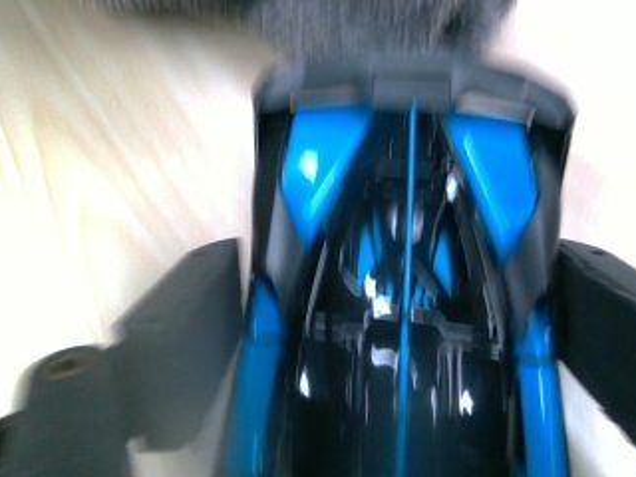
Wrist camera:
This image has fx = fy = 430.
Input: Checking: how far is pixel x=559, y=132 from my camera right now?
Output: 8.0 centimeters
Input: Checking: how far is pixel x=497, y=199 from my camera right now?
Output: 7.6 centimeters
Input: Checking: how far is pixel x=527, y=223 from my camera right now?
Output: 7.5 centimeters
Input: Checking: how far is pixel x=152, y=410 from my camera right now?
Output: 6.6 centimeters
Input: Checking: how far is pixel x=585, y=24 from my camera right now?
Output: 13.6 centimeters
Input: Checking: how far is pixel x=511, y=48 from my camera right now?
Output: 13.5 centimeters
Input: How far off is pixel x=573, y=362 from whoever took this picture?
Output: 7.6 centimeters
